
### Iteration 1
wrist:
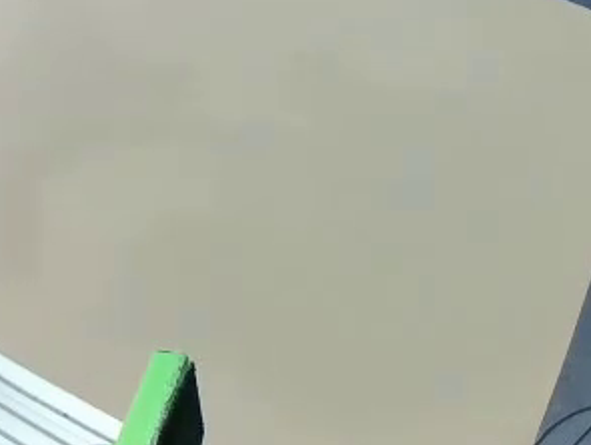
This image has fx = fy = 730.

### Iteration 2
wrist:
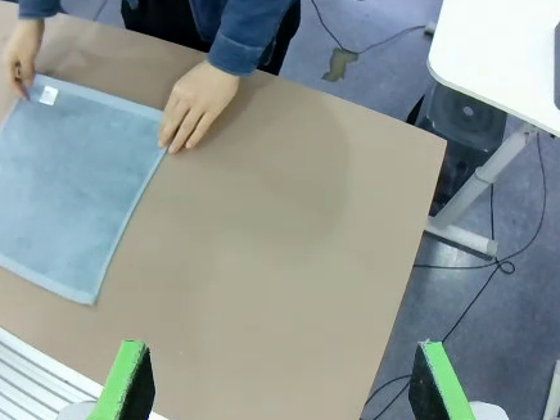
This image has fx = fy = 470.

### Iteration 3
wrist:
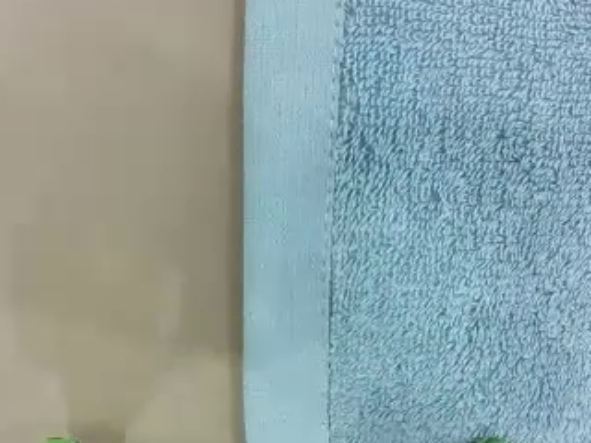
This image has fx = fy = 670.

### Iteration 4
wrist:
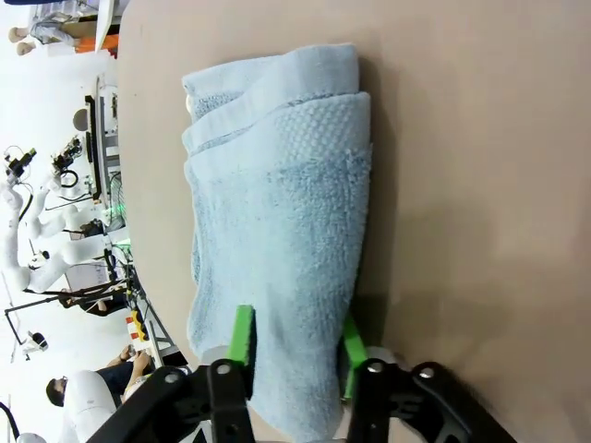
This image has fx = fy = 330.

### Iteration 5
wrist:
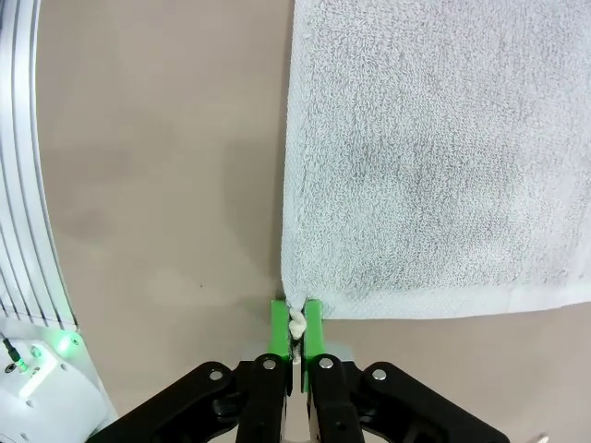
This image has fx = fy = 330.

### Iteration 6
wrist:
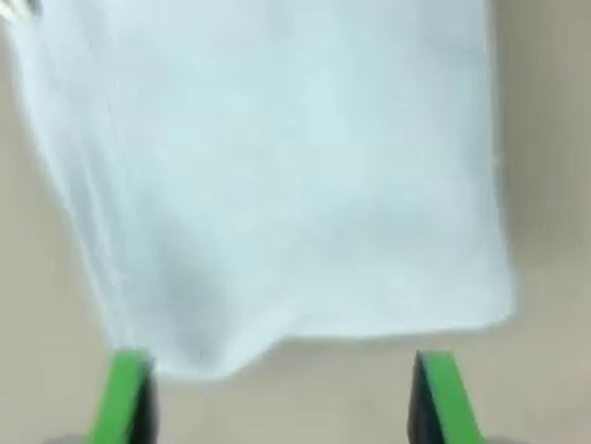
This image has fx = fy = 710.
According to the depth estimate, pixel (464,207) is 283 millimetres from the camera.
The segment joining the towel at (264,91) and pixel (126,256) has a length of 101 millimetres.
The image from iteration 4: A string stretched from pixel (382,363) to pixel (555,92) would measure 97 millimetres.
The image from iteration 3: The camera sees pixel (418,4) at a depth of 122 millimetres.
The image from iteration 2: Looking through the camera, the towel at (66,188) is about 728 millimetres away.
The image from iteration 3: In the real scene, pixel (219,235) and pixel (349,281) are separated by 28 millimetres, point to point.
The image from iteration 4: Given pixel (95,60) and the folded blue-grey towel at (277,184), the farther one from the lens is pixel (95,60).
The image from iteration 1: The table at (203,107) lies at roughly 748 millimetres from the camera.
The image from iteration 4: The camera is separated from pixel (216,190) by 184 millimetres.
